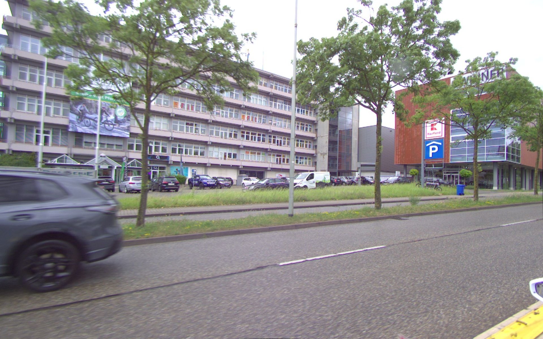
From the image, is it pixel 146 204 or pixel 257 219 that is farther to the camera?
pixel 257 219

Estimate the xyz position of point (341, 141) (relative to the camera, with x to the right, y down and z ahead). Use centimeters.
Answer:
(1809, -775, 7452)

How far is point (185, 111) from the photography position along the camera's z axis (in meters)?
53.5

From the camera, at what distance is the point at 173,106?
2050 inches

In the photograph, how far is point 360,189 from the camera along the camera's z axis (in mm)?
23990

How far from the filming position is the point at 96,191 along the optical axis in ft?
14.3

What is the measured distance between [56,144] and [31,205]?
162 ft

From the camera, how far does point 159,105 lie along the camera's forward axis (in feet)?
166

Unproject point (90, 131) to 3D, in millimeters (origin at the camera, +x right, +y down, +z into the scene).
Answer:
(-29702, -6255, 45134)

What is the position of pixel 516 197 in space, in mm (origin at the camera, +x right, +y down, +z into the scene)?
(17248, 1764, 19796)

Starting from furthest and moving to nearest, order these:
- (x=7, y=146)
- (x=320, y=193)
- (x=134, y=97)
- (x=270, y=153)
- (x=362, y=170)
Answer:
(x=362, y=170) → (x=270, y=153) → (x=7, y=146) → (x=320, y=193) → (x=134, y=97)

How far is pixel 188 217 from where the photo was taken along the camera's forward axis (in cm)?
913

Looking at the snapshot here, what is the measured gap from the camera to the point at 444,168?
4935cm

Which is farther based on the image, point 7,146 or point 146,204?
point 7,146

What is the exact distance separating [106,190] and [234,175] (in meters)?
57.0

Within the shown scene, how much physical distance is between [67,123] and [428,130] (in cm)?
5065

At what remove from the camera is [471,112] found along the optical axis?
18571 mm

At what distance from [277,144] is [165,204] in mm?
62402

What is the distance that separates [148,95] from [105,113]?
44.7 metres

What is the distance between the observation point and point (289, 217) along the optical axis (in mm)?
9966

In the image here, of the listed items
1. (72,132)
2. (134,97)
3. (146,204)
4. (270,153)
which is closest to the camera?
(146,204)

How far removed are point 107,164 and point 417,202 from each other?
41166mm

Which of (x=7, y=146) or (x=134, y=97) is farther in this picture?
(x=7, y=146)
